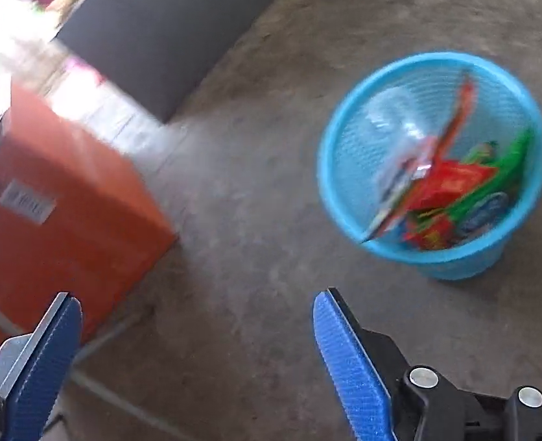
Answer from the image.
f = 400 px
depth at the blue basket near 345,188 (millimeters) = 445
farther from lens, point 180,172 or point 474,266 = point 180,172
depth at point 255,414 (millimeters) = 586
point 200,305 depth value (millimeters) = 734
